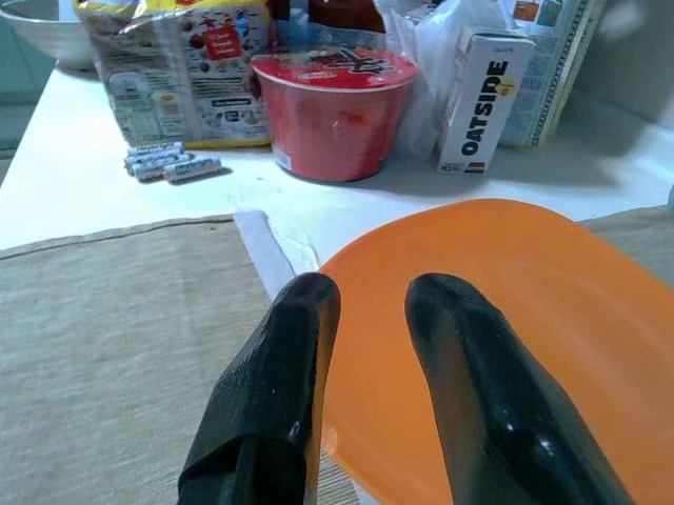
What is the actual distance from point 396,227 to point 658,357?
164 mm

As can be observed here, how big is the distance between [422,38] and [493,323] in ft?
0.96

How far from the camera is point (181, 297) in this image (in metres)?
0.25

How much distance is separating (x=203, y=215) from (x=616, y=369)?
272mm

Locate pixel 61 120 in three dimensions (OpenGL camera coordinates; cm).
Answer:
(-27.2, 12.9, -42.0)

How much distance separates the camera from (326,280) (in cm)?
9.9

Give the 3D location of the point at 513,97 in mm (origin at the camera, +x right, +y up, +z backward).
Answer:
(134, 120, -331)

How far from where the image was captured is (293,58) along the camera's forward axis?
344 millimetres

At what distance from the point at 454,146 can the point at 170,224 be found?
233 mm

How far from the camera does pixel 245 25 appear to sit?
0.34 meters

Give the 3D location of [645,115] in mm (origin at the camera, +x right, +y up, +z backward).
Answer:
(299, 134, -418)

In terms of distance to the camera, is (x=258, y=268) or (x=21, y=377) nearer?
(x=21, y=377)

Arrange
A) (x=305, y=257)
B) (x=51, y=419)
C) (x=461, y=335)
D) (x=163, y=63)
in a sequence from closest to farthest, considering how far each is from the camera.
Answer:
(x=461, y=335), (x=51, y=419), (x=305, y=257), (x=163, y=63)

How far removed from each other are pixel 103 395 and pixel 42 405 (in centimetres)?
2.5

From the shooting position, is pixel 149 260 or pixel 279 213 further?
pixel 279 213

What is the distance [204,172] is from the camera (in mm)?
355

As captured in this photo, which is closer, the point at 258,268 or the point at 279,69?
the point at 258,268

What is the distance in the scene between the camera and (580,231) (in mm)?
299

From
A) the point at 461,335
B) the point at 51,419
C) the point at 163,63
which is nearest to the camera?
the point at 461,335

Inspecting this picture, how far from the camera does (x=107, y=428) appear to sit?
183 millimetres

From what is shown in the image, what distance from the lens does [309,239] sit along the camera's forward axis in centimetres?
29.8

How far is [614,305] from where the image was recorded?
0.826ft

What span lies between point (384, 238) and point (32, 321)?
207 millimetres
